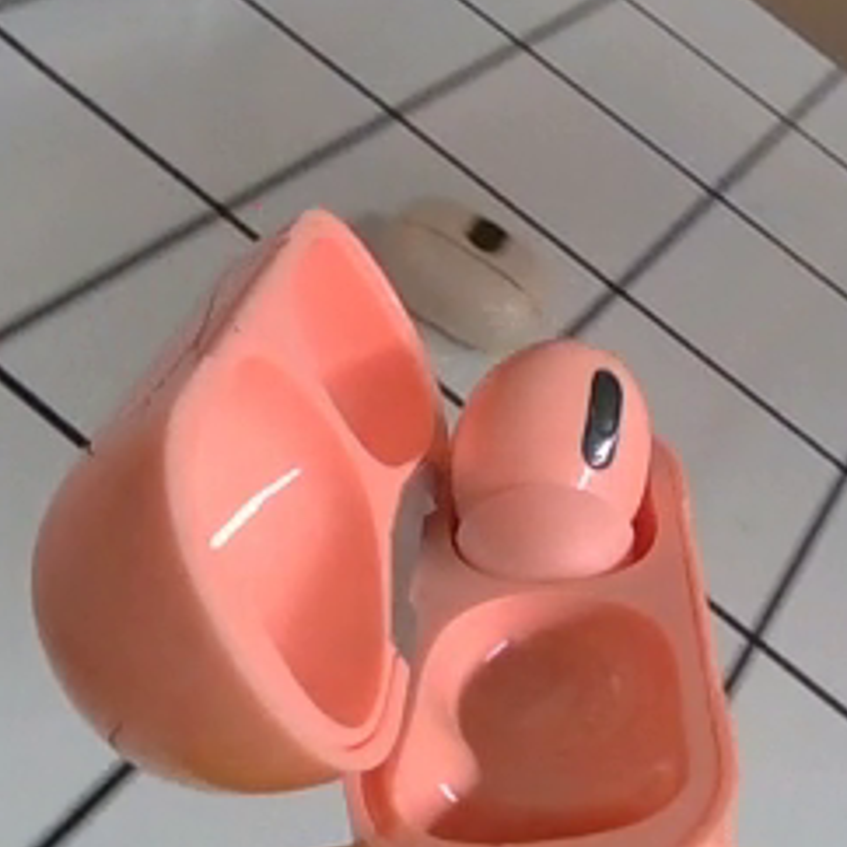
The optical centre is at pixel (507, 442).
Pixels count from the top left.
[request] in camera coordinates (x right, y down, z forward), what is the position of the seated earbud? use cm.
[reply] (0.4, -0.1, 9.8)
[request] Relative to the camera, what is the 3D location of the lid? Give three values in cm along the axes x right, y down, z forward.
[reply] (-1.4, 0.5, 6.7)
